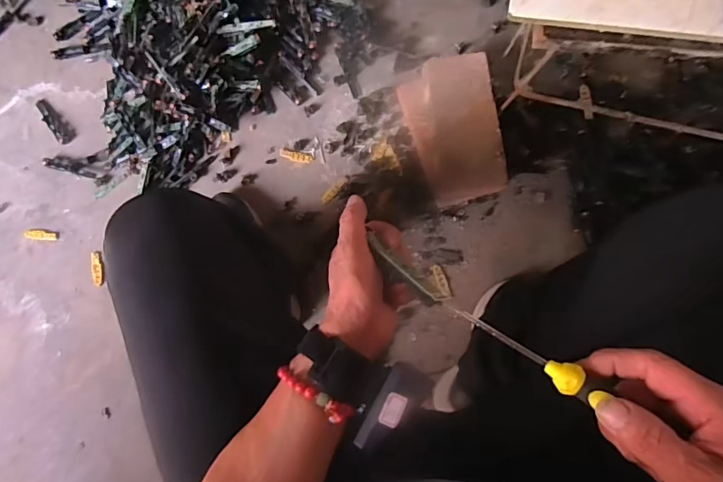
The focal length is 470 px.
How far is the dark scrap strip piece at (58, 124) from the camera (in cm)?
90.1
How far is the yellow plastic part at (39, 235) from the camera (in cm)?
87.8
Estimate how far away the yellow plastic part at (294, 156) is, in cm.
86.3
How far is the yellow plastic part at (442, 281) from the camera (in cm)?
81.8
